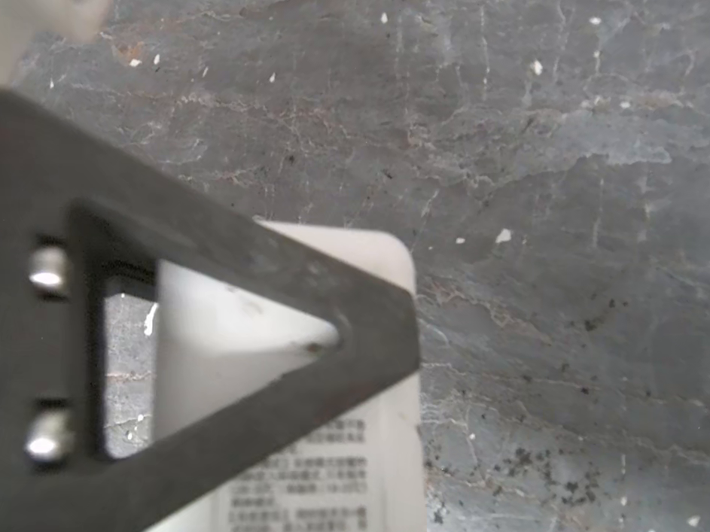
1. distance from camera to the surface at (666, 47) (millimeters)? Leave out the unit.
231
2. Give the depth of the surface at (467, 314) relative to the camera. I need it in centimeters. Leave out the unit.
21.3
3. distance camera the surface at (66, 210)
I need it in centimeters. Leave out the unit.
6.8
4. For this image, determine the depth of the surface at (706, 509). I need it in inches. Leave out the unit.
7.2
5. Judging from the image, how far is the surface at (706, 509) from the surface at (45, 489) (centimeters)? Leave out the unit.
20.6
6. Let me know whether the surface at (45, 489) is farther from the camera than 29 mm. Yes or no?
Yes
